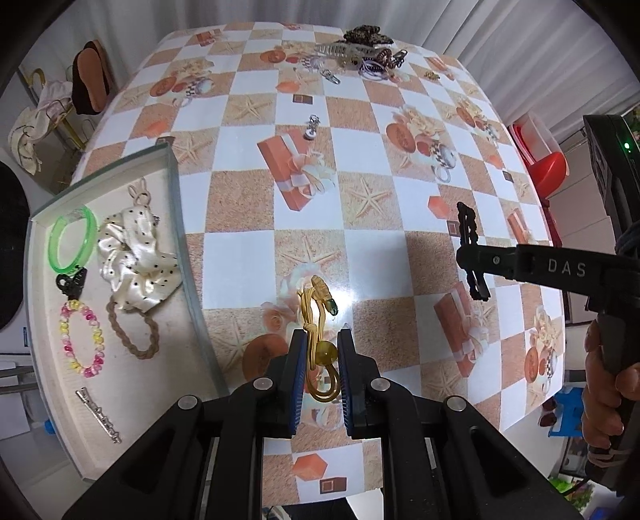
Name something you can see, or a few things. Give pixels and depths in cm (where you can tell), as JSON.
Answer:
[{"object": "brown braided tie", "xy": [134, 332]}, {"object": "yellow cord charm", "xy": [309, 311]}, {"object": "small silver charm", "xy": [312, 128], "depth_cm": 24.6}, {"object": "dotted cream scrunchie", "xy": [134, 260]}, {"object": "green bangle", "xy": [72, 240]}, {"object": "bead bracelet", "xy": [82, 340]}]

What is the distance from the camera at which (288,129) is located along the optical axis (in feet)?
0.796

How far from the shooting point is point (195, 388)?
16.7 cm

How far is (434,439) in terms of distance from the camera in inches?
2.46

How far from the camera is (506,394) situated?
0.738ft

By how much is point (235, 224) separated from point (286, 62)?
292 mm

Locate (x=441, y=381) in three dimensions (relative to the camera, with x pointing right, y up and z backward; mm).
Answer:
(120, -110, -213)

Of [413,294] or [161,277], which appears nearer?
[161,277]

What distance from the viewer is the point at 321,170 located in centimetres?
23.7

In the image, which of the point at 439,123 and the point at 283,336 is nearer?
the point at 283,336

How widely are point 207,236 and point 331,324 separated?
133 millimetres

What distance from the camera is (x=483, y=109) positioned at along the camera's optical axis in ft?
1.159

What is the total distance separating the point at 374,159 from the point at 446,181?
0.101 m

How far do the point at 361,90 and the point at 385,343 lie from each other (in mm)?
339

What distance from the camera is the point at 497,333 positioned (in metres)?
0.240

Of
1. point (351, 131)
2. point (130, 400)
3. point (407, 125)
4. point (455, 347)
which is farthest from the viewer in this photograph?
point (407, 125)

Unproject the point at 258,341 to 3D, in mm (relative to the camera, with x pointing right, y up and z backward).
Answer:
(-52, -56, -191)

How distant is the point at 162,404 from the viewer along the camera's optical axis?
155 millimetres
